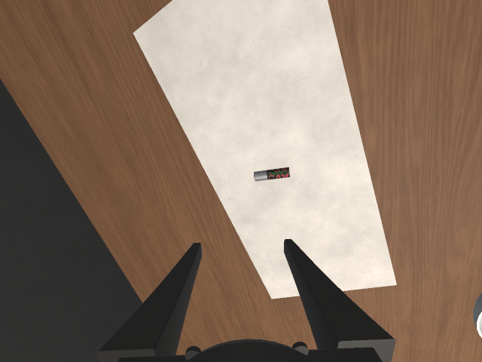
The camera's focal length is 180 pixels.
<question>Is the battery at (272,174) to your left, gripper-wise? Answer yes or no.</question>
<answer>no</answer>
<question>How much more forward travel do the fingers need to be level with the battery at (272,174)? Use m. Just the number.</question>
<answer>0.122</answer>
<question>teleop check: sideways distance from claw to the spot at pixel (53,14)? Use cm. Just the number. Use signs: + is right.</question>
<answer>-25.2</answer>
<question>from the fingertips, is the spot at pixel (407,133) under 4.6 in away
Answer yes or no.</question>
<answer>no</answer>
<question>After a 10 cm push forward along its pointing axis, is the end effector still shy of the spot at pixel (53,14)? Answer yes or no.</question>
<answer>yes</answer>
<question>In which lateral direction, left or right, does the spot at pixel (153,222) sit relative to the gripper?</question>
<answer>left</answer>
